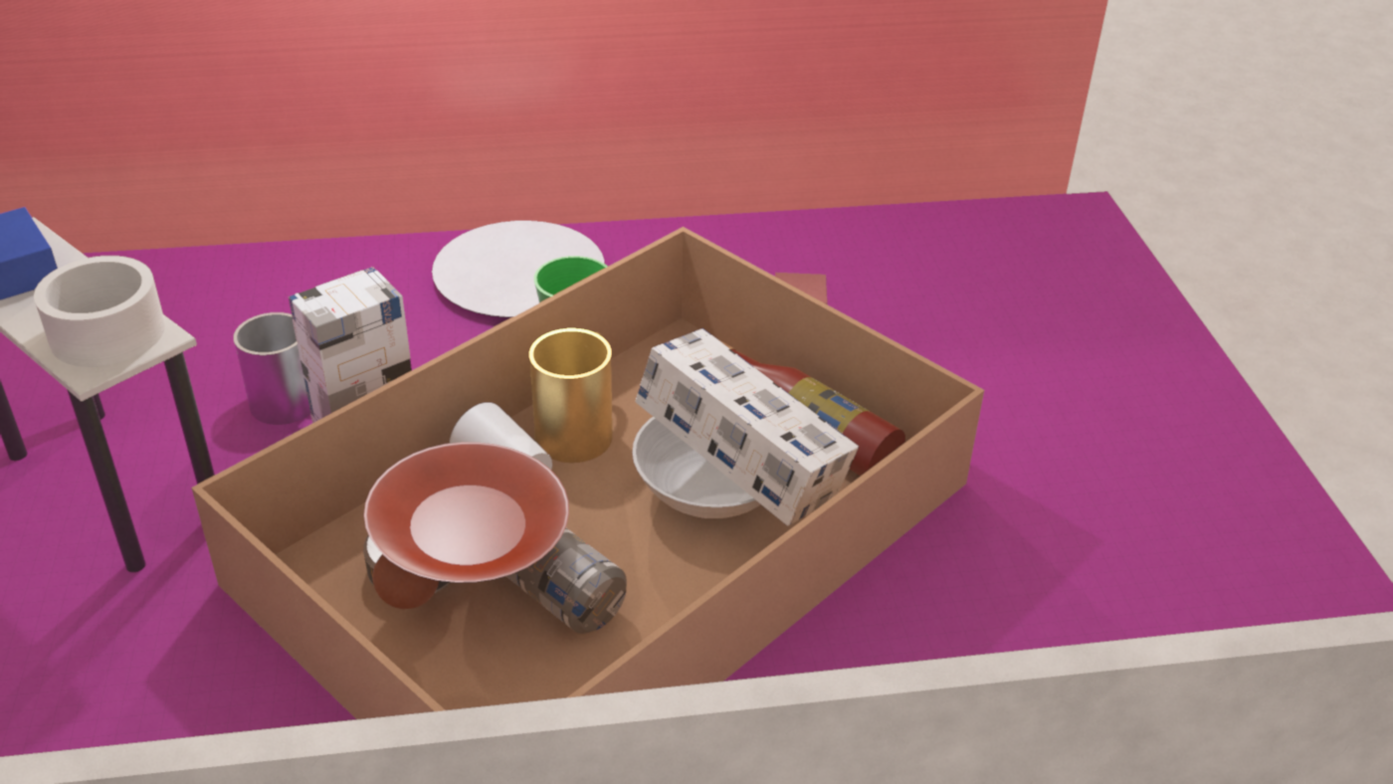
What's the length of the vector from the plate at (467, 511) to the box at (745, 425)?
[1] 0.51 m
[2] 0.26 m
[2] 0.26 m
What's the length of the vector from the spot at (377, 726) to the spot at (91, 407)?
[1] 0.58 m
[2] 0.97 m
[1] 0.58 m
What's the length of the vector from the spot at (804, 433) to the spot at (1227, 60)?
[1] 3.56 m
[2] 1.98 m
[1] 3.56 m
What's the length of the vector from the spot at (755, 423) to the spot at (83, 465)?
[1] 0.95 m
[2] 1.34 m
[3] 0.68 m
[3] 0.68 m
How do the spot at (377, 726) and the box at (745, 425) compare, which is closer to the camera?
[1] the spot at (377, 726)
[2] the box at (745, 425)
[1] the spot at (377, 726)
Tell me which of the spot at (1327, 3) and the spot at (755, 423) is more distant from the lens.
[1] the spot at (1327, 3)
[2] the spot at (755, 423)
[1] the spot at (1327, 3)
Need the closer of the spot at (83, 465) and the spot at (91, 407) to the camera.
[1] the spot at (91, 407)
[2] the spot at (83, 465)
[1] the spot at (91, 407)
